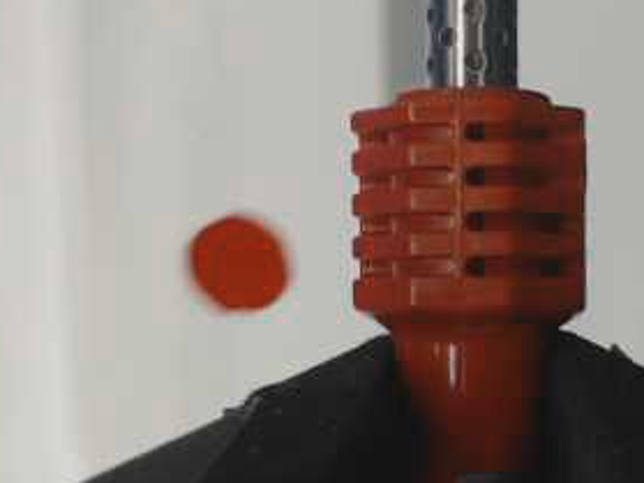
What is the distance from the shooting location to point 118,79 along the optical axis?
1.011ft

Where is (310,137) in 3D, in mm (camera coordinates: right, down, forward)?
(-2, -21, 309)

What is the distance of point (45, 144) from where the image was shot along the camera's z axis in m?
0.310

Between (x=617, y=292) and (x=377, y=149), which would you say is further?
(x=617, y=292)

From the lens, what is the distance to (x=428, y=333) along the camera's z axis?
0.150 m

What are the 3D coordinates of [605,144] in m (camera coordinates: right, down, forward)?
(0.060, -0.021, 0.313)

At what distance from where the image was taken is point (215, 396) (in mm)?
312

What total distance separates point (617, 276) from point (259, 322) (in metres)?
0.076

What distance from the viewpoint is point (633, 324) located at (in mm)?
316

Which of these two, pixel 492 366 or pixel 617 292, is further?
pixel 617 292

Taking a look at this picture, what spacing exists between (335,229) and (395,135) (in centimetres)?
15.8

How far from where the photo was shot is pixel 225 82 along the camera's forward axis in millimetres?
308

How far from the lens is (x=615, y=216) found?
0.314m

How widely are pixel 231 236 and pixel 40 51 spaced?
5.3 cm

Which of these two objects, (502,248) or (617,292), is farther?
(617,292)

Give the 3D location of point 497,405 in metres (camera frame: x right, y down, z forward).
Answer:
(0.017, 0.016, 0.149)

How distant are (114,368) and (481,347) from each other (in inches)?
6.89

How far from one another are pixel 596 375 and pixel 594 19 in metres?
0.193

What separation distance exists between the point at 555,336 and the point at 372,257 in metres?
0.020

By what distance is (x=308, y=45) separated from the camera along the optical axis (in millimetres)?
308

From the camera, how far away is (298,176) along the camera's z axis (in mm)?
309
